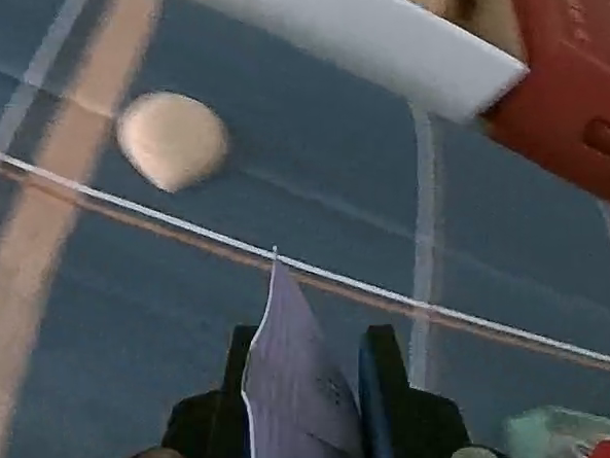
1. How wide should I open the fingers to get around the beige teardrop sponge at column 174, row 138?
0.054 m.
